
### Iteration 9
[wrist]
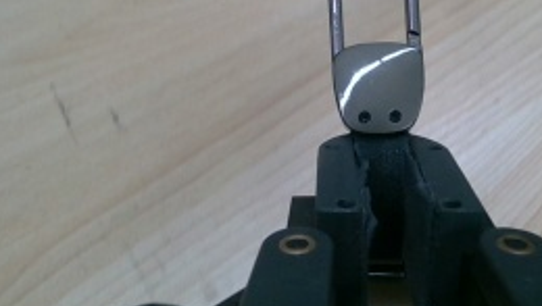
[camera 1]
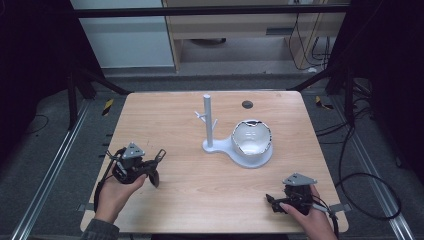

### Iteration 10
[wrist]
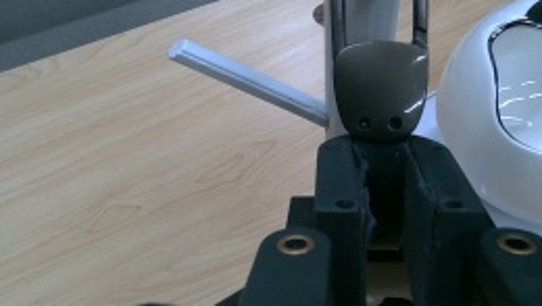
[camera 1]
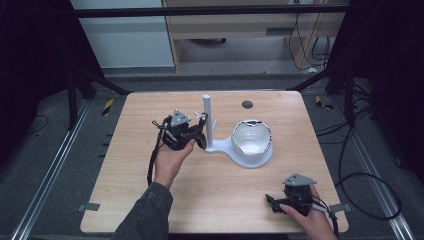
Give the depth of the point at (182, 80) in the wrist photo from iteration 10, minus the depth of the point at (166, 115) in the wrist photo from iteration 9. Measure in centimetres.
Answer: 14.3
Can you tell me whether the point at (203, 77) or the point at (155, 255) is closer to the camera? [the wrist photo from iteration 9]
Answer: point at (155, 255)
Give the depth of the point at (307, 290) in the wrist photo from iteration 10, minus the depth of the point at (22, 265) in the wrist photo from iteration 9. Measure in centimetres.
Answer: -14.7
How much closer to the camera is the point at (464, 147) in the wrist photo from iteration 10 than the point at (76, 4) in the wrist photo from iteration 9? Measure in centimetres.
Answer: 4.3
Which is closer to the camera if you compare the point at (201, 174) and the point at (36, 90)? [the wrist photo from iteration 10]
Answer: point at (201, 174)
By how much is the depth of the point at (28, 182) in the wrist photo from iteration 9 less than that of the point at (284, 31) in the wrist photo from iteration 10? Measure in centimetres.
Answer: 18.5
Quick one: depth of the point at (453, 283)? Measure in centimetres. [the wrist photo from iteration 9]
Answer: 7.7
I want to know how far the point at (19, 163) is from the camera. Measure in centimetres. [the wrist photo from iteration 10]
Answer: 32.9
